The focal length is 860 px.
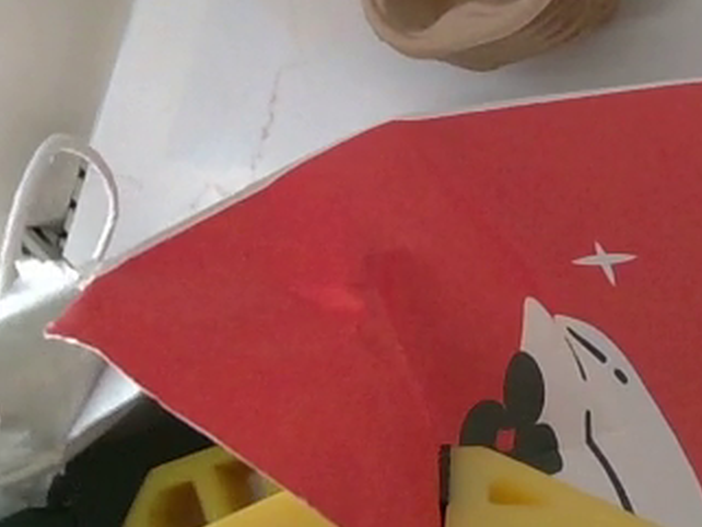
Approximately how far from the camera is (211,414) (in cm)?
7.8

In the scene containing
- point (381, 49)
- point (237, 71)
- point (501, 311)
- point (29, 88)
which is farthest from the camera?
point (29, 88)

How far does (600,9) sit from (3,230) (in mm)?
618

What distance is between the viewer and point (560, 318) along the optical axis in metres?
0.13

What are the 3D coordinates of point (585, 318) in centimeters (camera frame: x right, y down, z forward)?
(3.7, 0.9, 13.3)

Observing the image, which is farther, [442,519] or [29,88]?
[29,88]

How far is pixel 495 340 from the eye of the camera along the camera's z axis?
11.8 cm

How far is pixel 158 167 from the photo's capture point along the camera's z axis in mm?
653

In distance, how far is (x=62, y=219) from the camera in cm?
79.9

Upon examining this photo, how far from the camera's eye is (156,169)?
2.151ft

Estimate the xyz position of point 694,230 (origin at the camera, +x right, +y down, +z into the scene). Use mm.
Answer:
(63, -6, 153)

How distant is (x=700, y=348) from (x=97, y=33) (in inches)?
28.06

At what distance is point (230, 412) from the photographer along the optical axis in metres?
0.08

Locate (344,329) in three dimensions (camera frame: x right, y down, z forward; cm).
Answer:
(-0.1, 0.7, 9.1)

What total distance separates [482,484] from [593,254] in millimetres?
68

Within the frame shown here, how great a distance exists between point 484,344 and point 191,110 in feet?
1.77

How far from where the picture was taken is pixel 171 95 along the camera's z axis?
64.3 centimetres

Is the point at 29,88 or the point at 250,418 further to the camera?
the point at 29,88

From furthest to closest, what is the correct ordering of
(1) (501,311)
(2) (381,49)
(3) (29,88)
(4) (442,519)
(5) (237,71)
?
(3) (29,88)
(5) (237,71)
(2) (381,49)
(1) (501,311)
(4) (442,519)

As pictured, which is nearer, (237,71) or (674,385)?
(674,385)

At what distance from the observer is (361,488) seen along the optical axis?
0.08 m

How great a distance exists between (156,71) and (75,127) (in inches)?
6.62

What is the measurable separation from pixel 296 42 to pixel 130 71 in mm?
197
